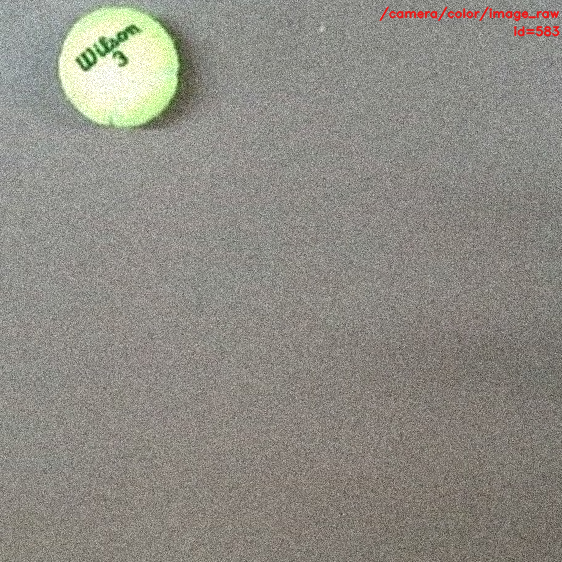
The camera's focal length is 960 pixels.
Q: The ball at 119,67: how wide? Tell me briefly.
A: Somewhere near 2.7 in.
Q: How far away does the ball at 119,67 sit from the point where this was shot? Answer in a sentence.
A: That's 21.0 in.
